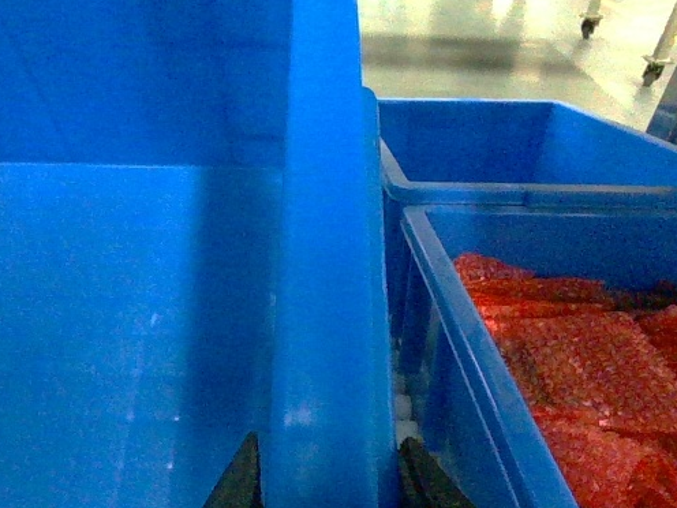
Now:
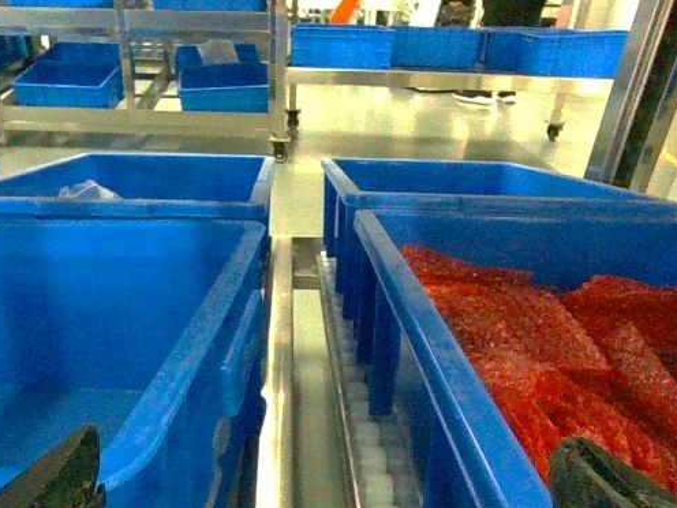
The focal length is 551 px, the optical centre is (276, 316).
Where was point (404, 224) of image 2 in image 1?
[459, 223]
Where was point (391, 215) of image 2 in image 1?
[443, 212]
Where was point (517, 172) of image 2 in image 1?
[566, 115]
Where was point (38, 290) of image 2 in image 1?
hidden
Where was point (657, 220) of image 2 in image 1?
out of view
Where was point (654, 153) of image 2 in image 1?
out of view
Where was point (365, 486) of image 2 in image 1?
out of view
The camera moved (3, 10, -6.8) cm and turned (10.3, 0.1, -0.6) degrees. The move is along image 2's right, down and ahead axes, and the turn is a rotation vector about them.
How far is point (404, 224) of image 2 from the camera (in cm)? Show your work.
In image 1: (459, 223)
Lens distortion: small
With the camera's turn undone = (459, 223) rotated by (-10.3, -0.1, 0.6) degrees = (456, 325)
Parallax in y = 325 - 224 = 101 px
Pixels from centre = 325 - 316 = 9 px
Depth = (focal length * move down - pixels from centre * move ahead) / parallax = (551 * 10 - 9 * (-6.8)) / 101 = (5510 - (-61.2)) / 101 = 5571.2 / 101 = 55.2 cm
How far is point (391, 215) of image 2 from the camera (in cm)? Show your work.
In image 1: (443, 212)
Lens distortion: small
With the camera's turn undone = (443, 212) rotated by (-10.3, -0.1, 0.6) degrees = (440, 314)
Parallax in y = 314 - 215 = 99 px
Pixels from centre = 314 - 316 = -2 px
Depth = (focal length * move down - pixels from centre * move ahead) / parallax = (551 * 10 - (-2) * (-6.8)) / 99 = (5510 - 13.6) / 99 = 5496.4 / 99 = 55.5 cm
